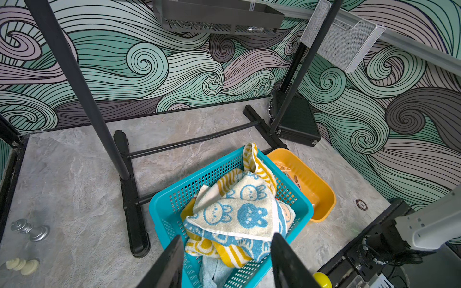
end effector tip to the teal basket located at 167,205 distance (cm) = 35.6
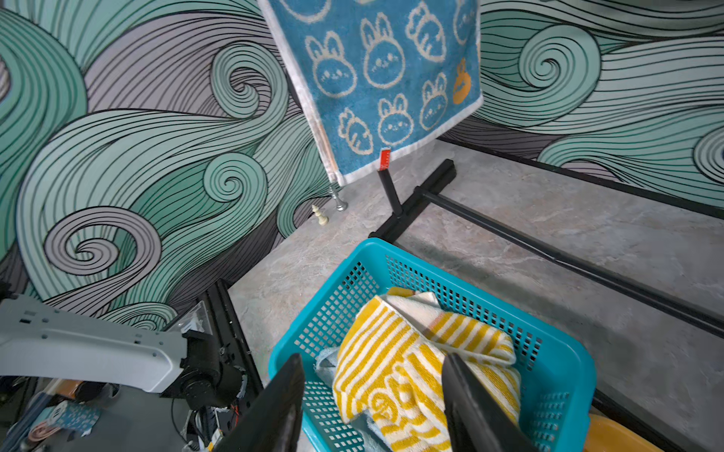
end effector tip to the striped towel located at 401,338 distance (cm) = 25.4
